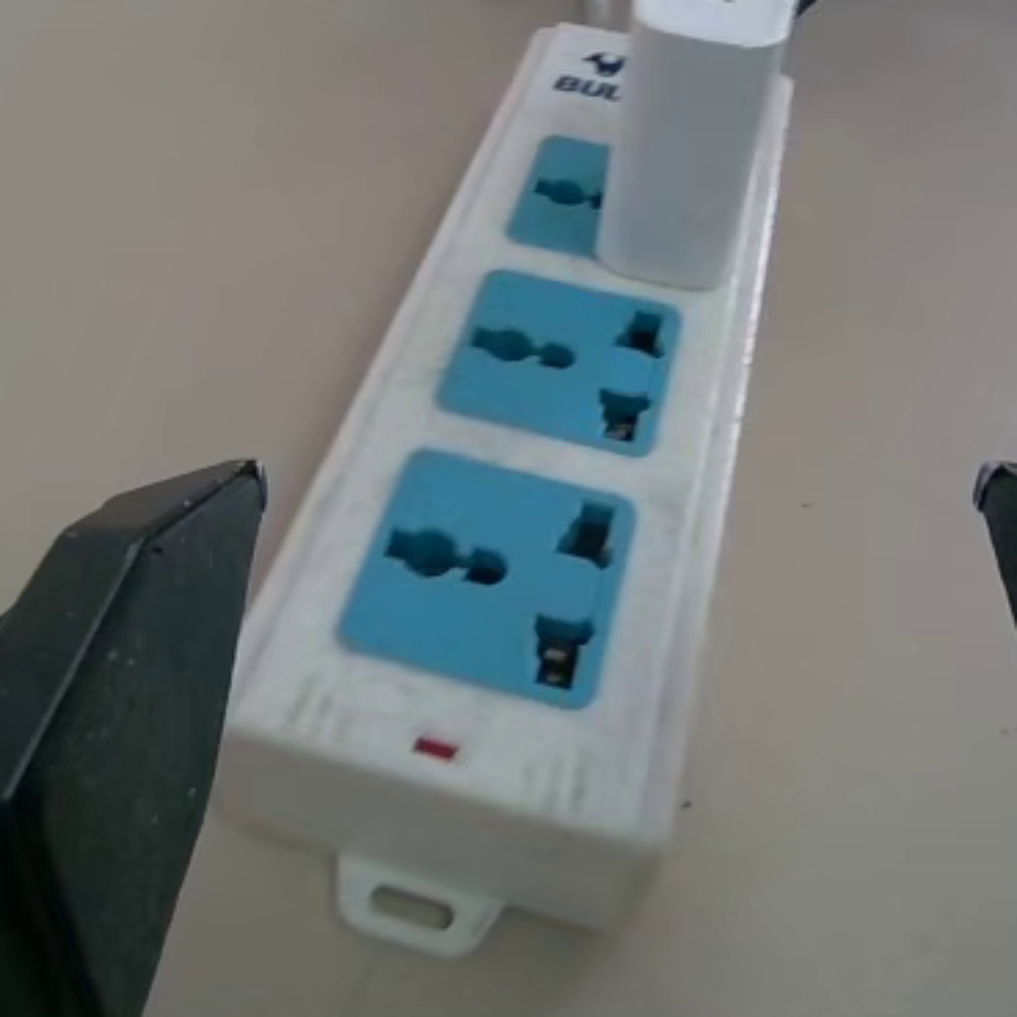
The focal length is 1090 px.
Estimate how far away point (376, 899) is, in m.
0.14
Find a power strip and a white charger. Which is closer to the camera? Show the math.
Power strip: at (475, 635), depth ≈ 13.2 cm
White charger: at (715, 6), depth ≈ 15.2 cm
Comparison: 13.2 < 15.2
Answer: power strip
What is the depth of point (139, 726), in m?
0.07
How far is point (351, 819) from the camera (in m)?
0.13
